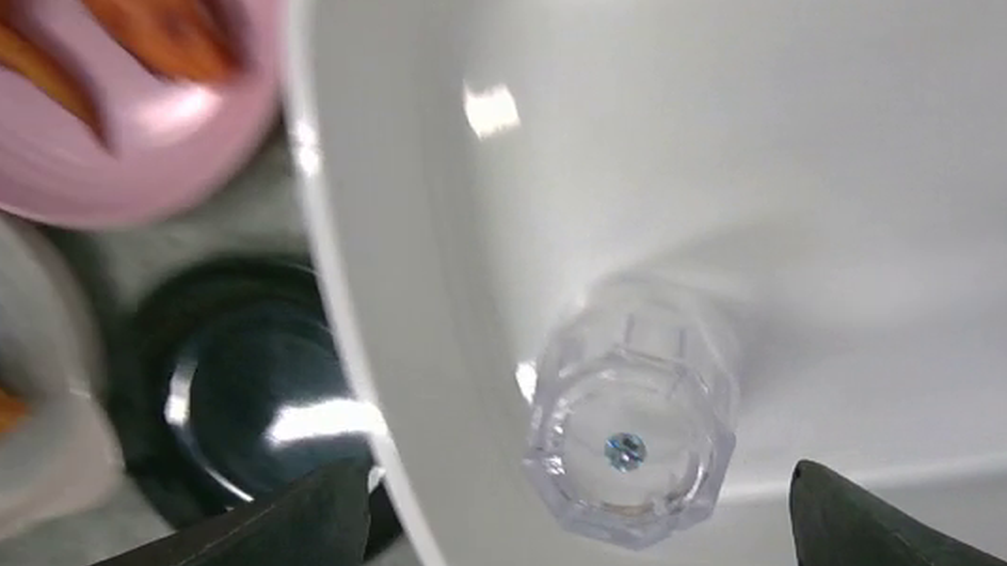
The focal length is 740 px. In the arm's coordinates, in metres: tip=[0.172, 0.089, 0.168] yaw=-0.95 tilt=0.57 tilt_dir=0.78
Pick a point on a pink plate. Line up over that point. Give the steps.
Pink plate: at (181, 138)
Where the gripper would land: (616, 366)
Error right in the picture ≈ -0.189 m
Error up in the picture ≈ 0.068 m
Picture right, in the arm's axes = (cos(yaw), sin(yaw)) = (cos(-0.95), sin(-0.95)) = (0.582, -0.813)
Picture up, in the arm's axes = (-sin(yaw), cos(yaw)) = (0.813, 0.582)
Move = error right · picture right + error up · picture up = -0.189 · (0.582, -0.813) + 0.068 · (0.813, 0.582) = (-0.055, 0.193) m
Goal = tip + move = (0.172, 0.089) + (-0.055, 0.193) = (0.117, 0.282) m
Distance to move = √((-0.055)² + 0.193²) = 0.201 m
Lined up before the move (within 0.02 m)? 0.201 ≥ 0.02, so no
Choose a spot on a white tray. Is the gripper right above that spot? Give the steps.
White tray: at (913, 147)
Where the gripper would land: (616, 366)
Error right in the picture ≈ 0.103 m
Error up in the picture ≈ 0.063 m
Picture right, in the arm's axes = (cos(yaw), sin(yaw)) = (cos(-0.95), sin(-0.95)) = (0.582, -0.813)
Picture up, in the arm's axes = (-sin(yaw), cos(yaw)) = (0.813, 0.582)
Move = error right · picture right + error up · picture up = 0.103 · (0.582, -0.813) + 0.063 · (0.813, 0.582) = (0.111, -0.047) m
Goal = tip + move = (0.172, 0.089) + (0.111, -0.047) = (0.283, 0.042) m
Distance to move = √(0.111² + (-0.047)²) = 0.121 m
Lined up (within 0.02 m)? 0.121 ≥ 0.02, so no
